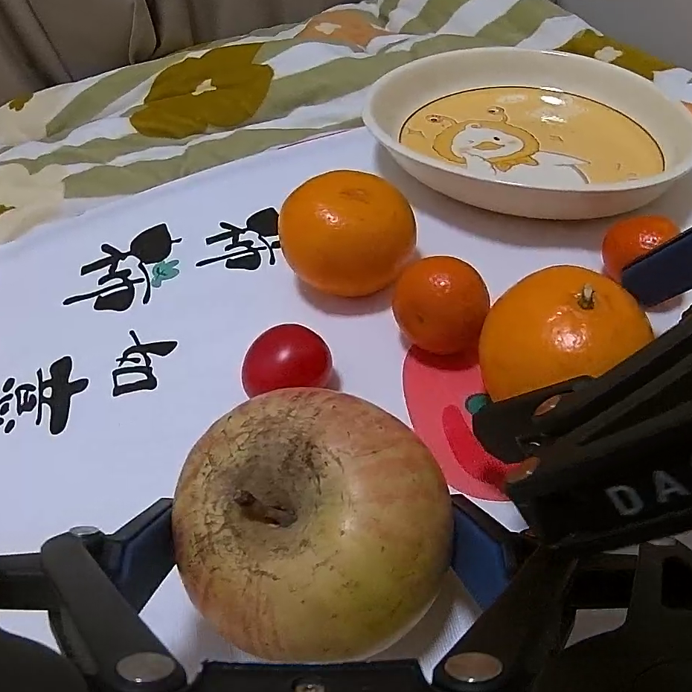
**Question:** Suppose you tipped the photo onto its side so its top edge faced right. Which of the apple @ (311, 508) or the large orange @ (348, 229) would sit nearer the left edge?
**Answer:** the apple

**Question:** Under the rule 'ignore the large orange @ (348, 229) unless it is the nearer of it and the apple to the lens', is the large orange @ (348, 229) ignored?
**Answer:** yes

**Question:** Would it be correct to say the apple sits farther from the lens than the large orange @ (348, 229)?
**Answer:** no

